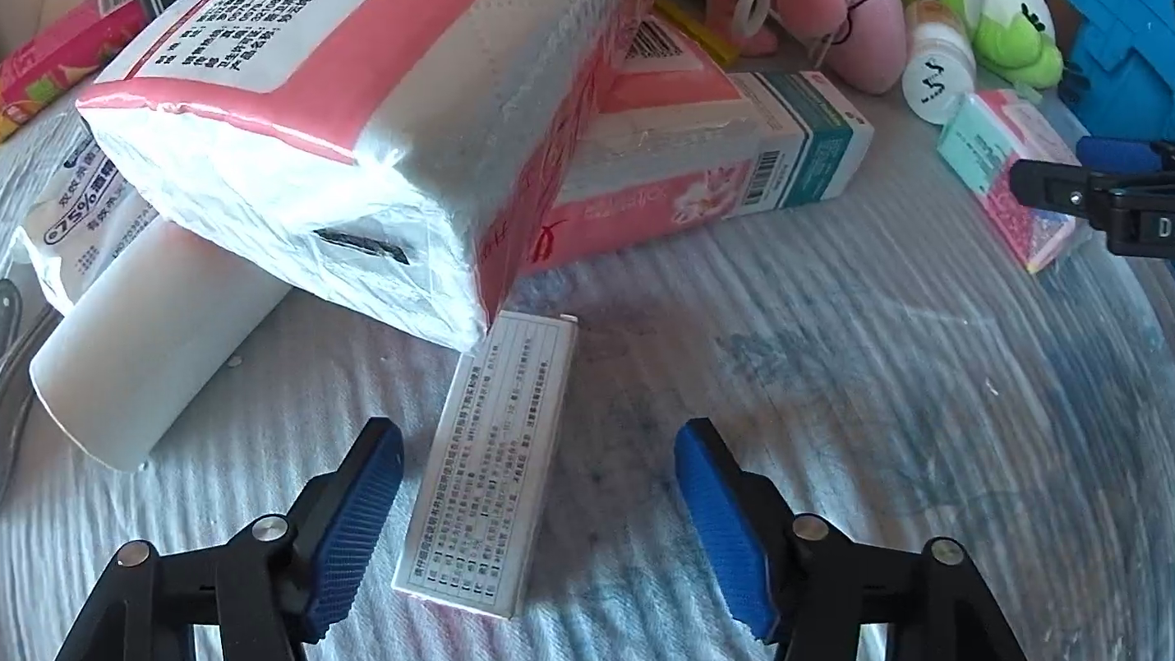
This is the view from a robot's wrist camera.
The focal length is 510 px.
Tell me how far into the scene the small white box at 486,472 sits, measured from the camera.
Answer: Roughly 10.4 cm.
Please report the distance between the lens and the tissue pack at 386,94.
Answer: 4.9 cm, roughly.
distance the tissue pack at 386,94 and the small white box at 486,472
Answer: About 8.1 cm.
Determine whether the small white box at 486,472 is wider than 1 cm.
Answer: Yes.
